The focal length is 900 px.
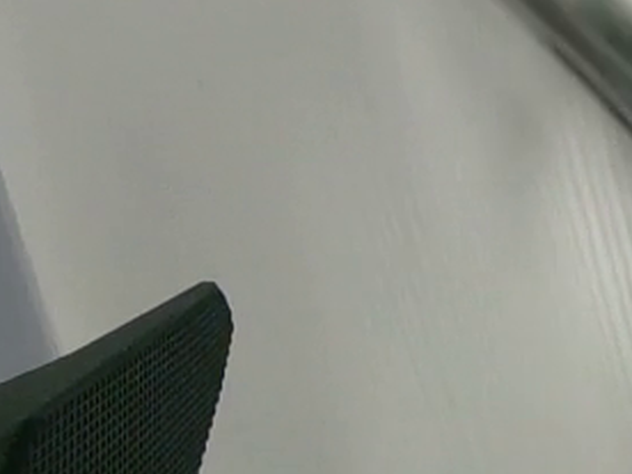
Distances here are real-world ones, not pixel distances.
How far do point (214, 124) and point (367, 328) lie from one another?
101mm

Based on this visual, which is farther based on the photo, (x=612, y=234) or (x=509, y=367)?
(x=509, y=367)

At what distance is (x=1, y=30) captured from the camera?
397mm

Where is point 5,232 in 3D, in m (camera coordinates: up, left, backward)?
(0.003, 0.132, -0.420)

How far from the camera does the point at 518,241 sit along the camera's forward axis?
0.327 metres

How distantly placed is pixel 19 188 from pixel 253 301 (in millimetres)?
116

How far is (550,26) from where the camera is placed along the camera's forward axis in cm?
30.3

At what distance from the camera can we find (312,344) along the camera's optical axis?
371mm

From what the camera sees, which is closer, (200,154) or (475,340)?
(475,340)

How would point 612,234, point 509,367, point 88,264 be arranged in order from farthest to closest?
point 88,264 → point 509,367 → point 612,234

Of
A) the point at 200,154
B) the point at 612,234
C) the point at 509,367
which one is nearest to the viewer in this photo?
the point at 612,234

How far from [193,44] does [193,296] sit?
9.51 inches

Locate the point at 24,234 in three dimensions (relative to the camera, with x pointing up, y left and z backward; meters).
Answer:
(0.002, 0.124, -0.416)

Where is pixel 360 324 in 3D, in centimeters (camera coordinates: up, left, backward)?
(-3.4, -1.8, -36.1)

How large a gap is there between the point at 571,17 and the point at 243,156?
141 mm

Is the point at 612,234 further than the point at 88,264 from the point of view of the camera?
No

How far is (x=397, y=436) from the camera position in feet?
1.199

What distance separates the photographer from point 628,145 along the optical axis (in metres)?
0.302

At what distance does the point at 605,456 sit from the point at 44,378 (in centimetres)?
27.3

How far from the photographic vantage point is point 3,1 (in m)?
0.393

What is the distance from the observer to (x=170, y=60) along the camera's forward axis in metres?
0.368

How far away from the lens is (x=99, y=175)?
1.293 ft

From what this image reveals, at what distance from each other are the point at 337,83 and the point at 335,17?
0.082ft
